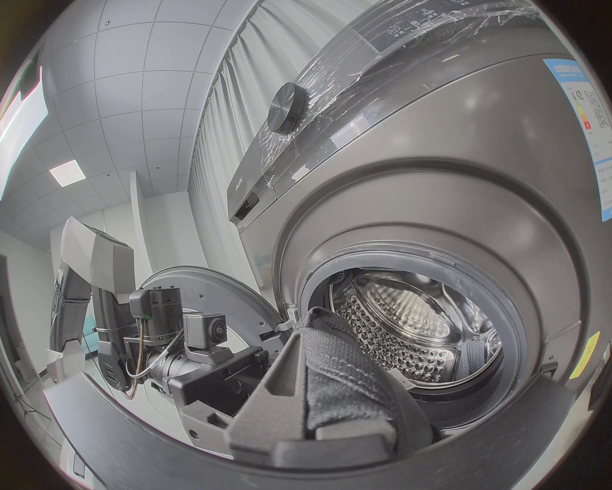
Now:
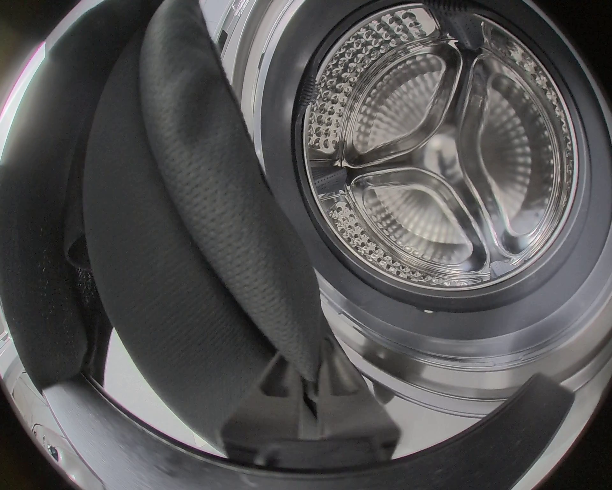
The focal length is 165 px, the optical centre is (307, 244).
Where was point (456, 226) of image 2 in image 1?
[437, 317]
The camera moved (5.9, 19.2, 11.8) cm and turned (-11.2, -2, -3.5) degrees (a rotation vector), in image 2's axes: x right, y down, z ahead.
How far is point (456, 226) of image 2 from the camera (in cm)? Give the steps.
In image 1: (437, 317)
Lens distortion: too large to triangulate
Estimated depth ≈ 27.4 cm
